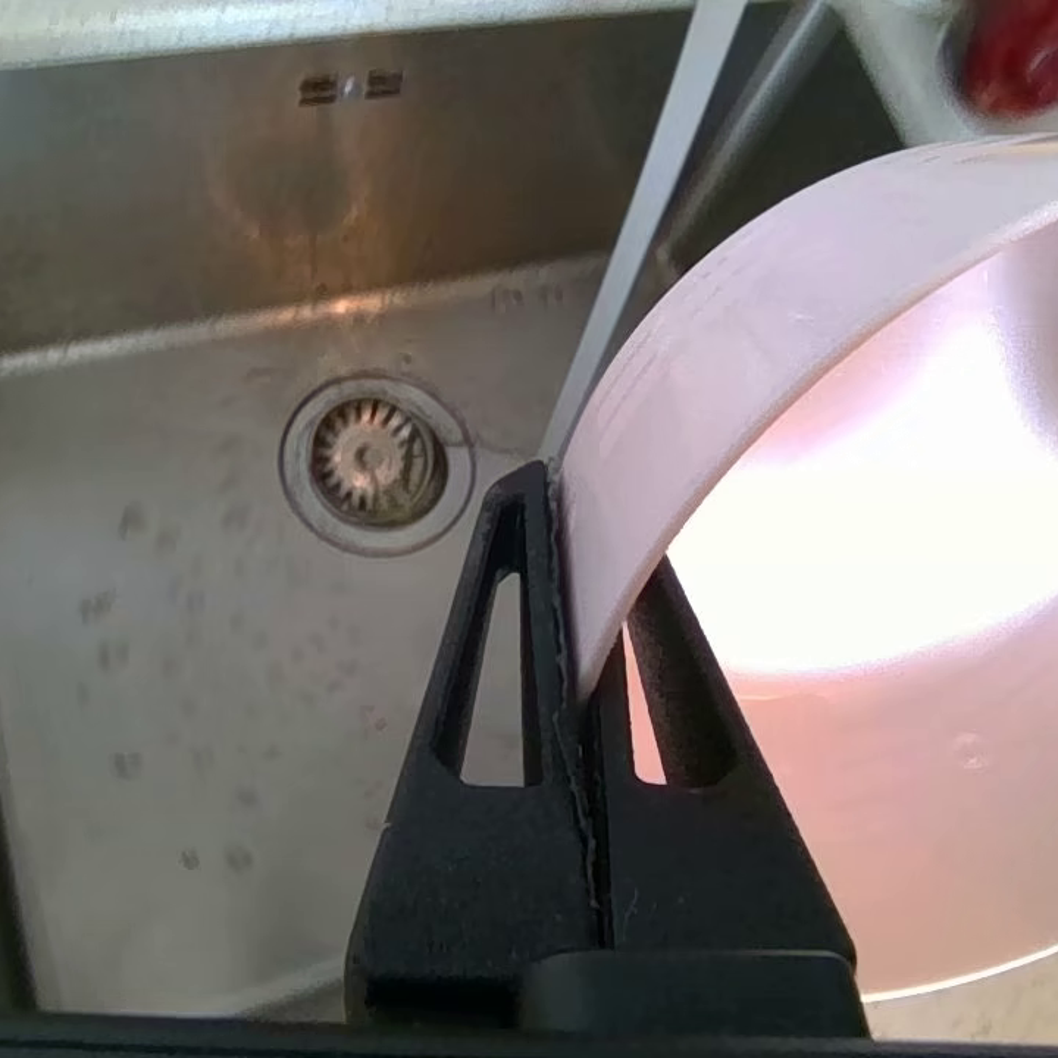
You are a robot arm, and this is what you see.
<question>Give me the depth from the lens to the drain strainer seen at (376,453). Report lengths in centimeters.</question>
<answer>Around 58.3 cm.</answer>
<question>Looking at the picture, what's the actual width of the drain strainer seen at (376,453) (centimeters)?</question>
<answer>Just about 11.5 cm.</answer>
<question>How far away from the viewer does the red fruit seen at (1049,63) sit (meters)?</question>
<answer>The depth is 0.443 m.</answer>
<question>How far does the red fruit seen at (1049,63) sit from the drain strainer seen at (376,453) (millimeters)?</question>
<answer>Around 394 mm.</answer>
